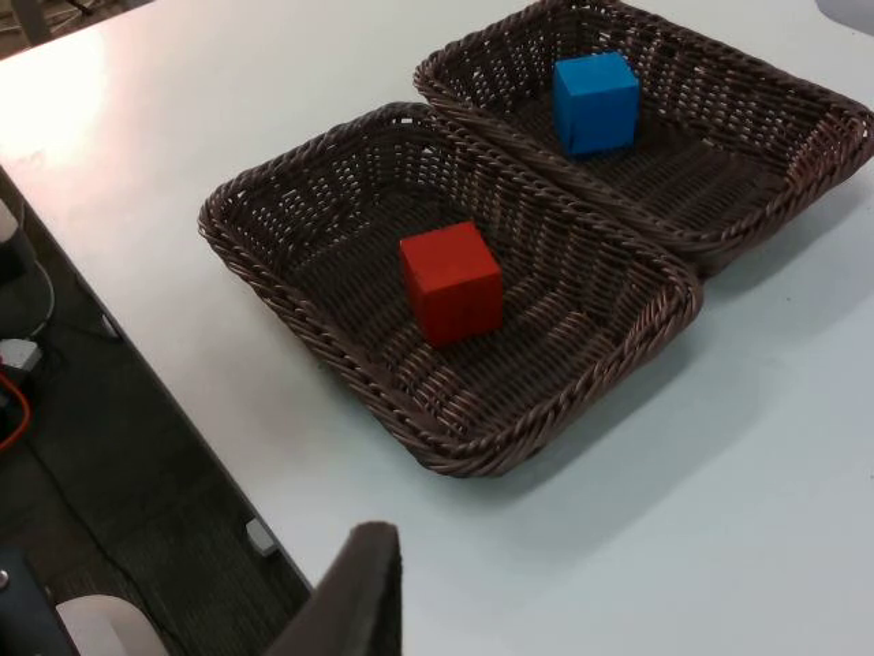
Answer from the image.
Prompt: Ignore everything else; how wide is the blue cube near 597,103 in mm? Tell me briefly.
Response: 63 millimetres wide.

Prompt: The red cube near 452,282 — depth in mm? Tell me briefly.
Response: 477 millimetres or so.

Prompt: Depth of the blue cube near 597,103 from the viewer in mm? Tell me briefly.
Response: Looks like 590 millimetres.

